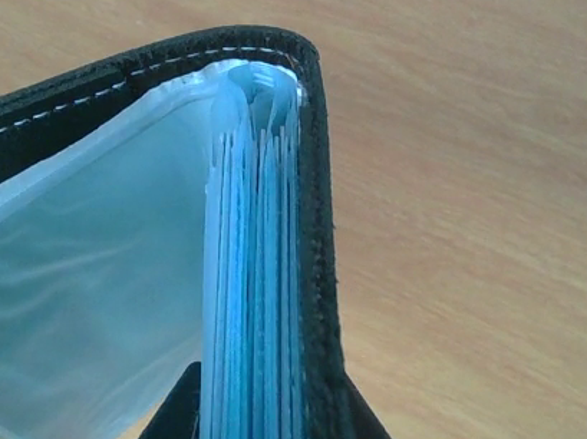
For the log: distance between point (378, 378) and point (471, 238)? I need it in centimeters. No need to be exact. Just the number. 13
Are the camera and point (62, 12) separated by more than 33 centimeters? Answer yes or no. yes
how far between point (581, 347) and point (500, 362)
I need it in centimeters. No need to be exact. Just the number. 6
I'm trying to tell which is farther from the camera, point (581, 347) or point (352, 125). point (352, 125)
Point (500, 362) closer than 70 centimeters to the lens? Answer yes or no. yes
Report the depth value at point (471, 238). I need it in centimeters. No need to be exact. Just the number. 46
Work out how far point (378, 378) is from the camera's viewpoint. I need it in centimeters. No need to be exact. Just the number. 43
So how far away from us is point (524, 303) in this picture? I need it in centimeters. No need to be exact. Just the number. 44
